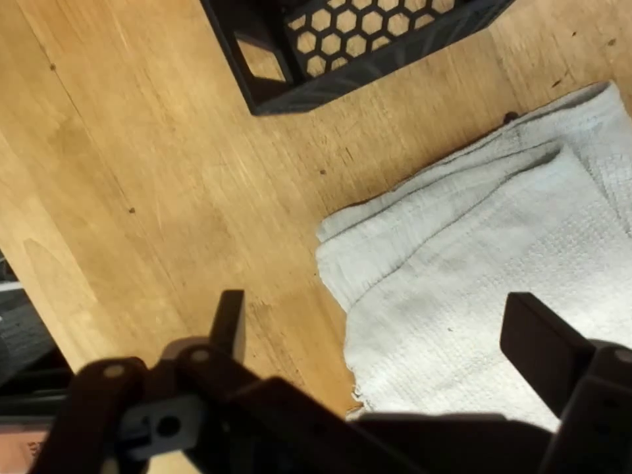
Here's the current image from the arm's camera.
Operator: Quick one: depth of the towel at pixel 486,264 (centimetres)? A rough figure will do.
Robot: 35 cm.
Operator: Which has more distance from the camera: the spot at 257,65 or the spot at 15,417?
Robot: The spot at 15,417.
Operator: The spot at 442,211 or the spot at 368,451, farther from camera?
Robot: The spot at 442,211.
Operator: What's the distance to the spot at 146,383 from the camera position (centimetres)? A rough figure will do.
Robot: 11 cm.
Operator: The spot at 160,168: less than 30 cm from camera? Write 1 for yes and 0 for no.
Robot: 0
